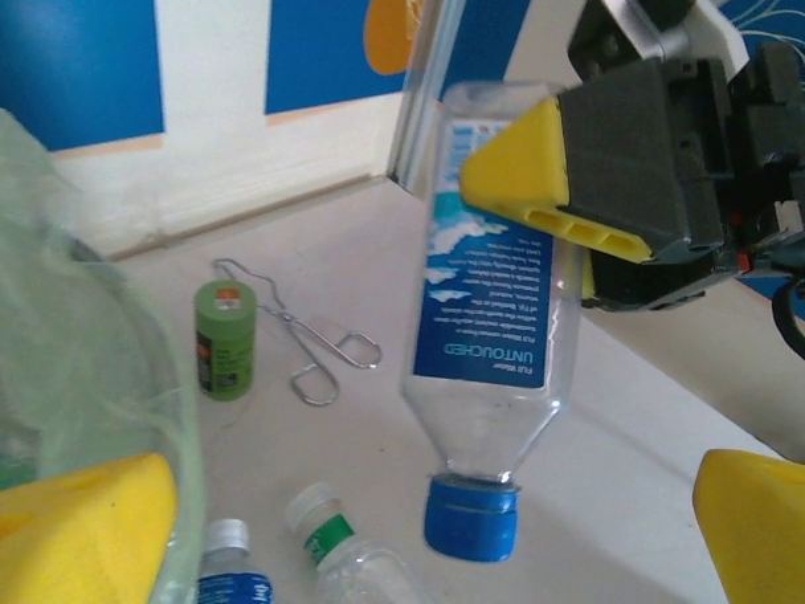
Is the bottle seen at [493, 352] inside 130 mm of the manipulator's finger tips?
yes
